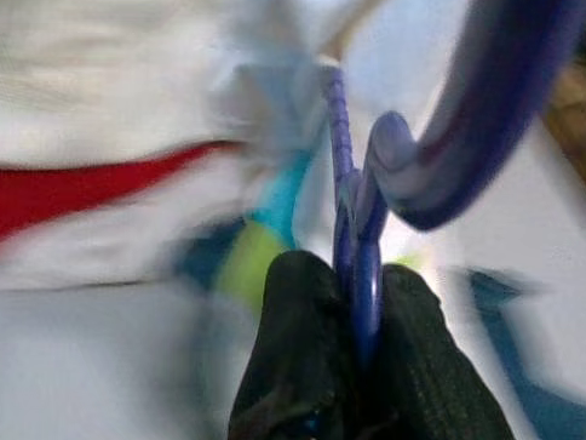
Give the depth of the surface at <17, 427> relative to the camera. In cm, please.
22.2 cm.
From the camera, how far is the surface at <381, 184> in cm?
6.1 cm.
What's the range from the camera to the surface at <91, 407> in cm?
24.0 cm.
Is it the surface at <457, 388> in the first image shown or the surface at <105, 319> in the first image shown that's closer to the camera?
The surface at <457, 388> in the first image shown.
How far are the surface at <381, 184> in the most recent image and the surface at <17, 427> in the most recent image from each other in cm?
23.3 cm.
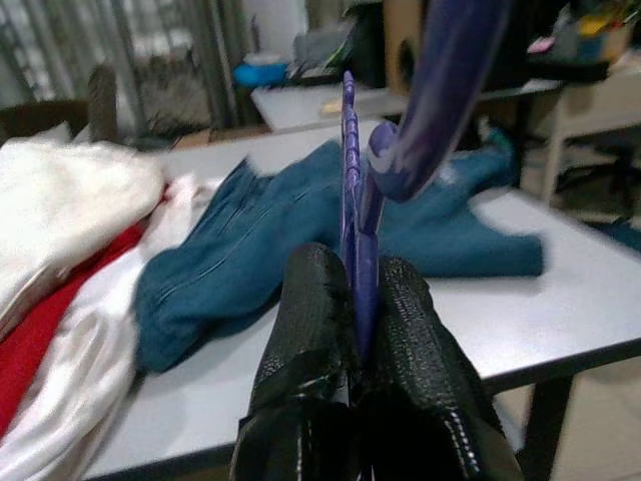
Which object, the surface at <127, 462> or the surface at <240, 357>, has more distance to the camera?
The surface at <240, 357>.
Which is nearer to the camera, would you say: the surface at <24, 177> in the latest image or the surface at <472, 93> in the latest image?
The surface at <472, 93> in the latest image.
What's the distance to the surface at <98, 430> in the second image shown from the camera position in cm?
21.4 cm.
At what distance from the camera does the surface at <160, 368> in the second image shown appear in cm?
25.7 cm.
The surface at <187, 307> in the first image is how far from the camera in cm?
28.4 cm.
